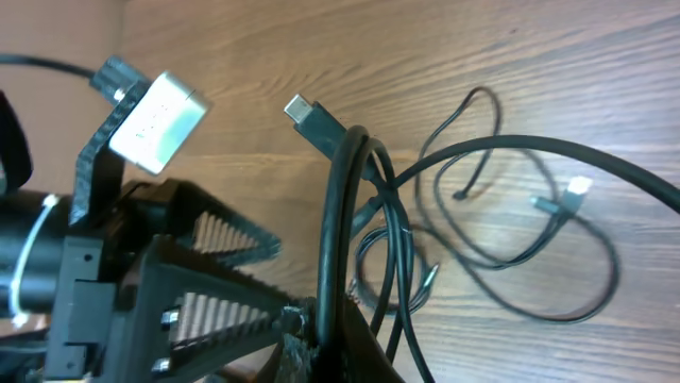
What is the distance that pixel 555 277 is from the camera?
0.345 meters

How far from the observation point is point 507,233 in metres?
0.369

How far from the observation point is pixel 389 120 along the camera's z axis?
0.448m

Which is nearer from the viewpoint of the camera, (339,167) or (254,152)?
(339,167)

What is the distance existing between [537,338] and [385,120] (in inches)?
11.76

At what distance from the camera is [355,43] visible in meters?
0.481

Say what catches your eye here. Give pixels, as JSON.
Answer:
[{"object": "cables", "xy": [351, 214]}]

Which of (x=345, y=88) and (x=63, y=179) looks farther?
(x=63, y=179)

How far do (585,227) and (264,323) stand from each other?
0.328 m

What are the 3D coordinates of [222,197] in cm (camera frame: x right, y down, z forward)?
(-20.1, 1.4, 60.6)

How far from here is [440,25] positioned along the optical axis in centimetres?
41.9

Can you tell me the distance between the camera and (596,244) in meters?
0.328

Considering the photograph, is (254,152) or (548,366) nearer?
(548,366)

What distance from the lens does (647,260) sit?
30.9 centimetres

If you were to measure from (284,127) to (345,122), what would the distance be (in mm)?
111

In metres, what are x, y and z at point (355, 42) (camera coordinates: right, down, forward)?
(0.026, -0.206, 0.481)

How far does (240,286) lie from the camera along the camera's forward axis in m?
0.146

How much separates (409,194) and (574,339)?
0.222 metres
